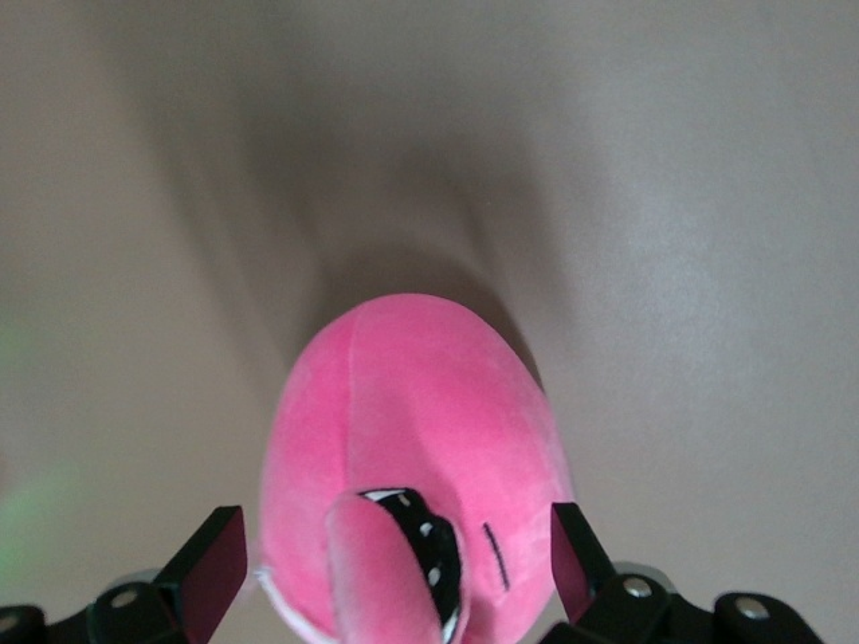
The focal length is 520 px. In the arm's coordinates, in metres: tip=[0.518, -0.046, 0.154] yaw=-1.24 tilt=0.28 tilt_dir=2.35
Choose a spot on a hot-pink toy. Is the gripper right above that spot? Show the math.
Hot-pink toy: at (416, 472)
Spot straight below the gripper: (398, 513)
Error right in the image ~ 0.000 m
Error up in the image ~ 0.002 m
Image right, in the arm's axes = (cos(yaw), sin(yaw)) = (cos(-1.24), sin(-1.24)) = (0.325, -0.946)
Image up, in the arm's axes = (-sin(yaw), cos(yaw)) = (0.946, 0.325)
Move = error right * image right + error up * image up = 0.000 * (0.325, -0.946) + 0.002 * (0.946, 0.325) = (0.002, 0.001) m
Target = tip + move = (0.518, -0.046) + (0.002, 0.001) = (0.520, -0.045) m
Distance to move = sqrt(0.002**2 + 0.001**2) = 0.002 m
Lined up (within 0.02 m)? 0.002 < 0.02, so yes
